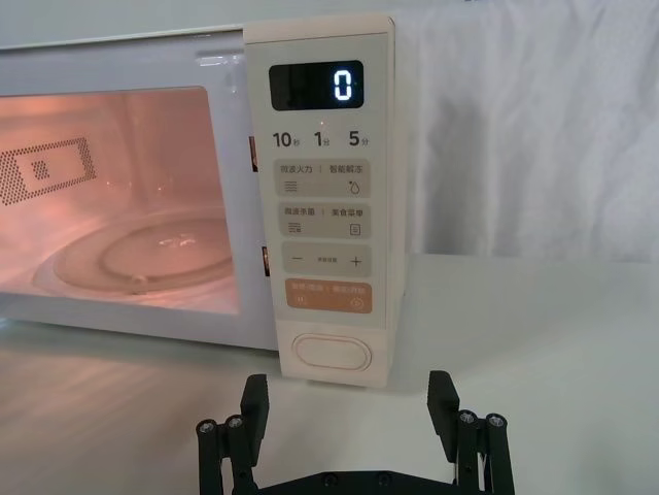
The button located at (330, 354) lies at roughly 11.4 inches from the camera.
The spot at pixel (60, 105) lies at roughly 19.2 inches from the camera.
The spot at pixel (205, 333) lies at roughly 13.6 inches from the camera.
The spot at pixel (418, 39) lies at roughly 20.4 inches from the camera.
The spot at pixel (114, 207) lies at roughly 21.9 inches from the camera.
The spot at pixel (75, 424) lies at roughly 11.5 inches from the camera.
